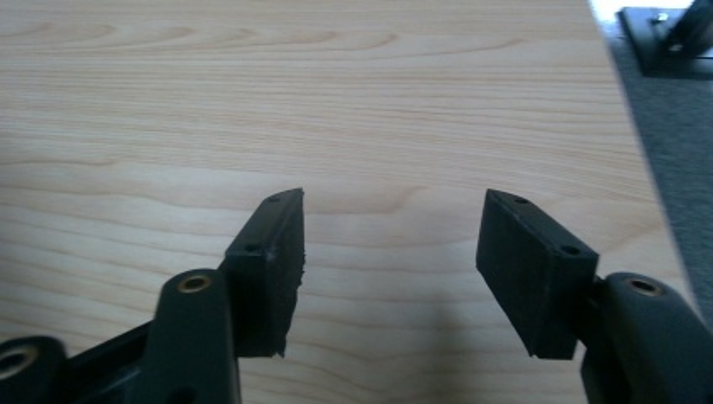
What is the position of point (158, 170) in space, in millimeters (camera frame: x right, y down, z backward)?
(-86, -13, -159)

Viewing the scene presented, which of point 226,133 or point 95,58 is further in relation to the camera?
point 95,58

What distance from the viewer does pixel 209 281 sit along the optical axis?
0.222ft

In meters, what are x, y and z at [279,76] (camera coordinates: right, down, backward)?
(-0.038, -0.063, -0.185)

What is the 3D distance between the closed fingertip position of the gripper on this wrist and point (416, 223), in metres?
0.031

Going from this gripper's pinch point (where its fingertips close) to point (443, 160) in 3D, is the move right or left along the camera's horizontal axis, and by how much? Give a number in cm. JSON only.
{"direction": "right", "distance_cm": 2.8}

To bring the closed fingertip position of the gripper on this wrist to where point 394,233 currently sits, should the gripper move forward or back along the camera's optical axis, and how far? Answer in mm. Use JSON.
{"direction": "forward", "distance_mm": 26}

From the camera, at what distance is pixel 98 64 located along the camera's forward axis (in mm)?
198

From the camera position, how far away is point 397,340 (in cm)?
11.9

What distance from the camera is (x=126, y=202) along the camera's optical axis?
0.496 feet

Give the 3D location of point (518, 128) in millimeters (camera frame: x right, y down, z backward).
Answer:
(72, -32, -160)

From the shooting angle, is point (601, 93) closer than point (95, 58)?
Yes

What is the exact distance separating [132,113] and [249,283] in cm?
15.2

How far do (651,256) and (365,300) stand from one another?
0.335 feet

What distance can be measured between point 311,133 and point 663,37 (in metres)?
1.433

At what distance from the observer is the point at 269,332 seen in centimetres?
7.3

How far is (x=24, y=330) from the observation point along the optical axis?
0.127 meters

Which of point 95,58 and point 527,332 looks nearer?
point 527,332

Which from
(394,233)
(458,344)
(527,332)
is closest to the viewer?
(527,332)

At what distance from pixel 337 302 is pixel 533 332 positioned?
0.068 m

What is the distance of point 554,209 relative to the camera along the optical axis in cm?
13.9

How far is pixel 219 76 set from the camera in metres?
0.188

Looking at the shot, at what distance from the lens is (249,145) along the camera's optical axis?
16.3 centimetres

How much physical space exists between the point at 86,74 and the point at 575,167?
0.802ft

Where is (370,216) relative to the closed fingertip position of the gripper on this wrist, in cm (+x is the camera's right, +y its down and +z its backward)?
(-0.3, -0.1, -3.0)

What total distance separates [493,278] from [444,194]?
0.189 ft

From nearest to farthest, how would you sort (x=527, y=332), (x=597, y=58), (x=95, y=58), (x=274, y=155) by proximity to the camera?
(x=527, y=332)
(x=274, y=155)
(x=597, y=58)
(x=95, y=58)
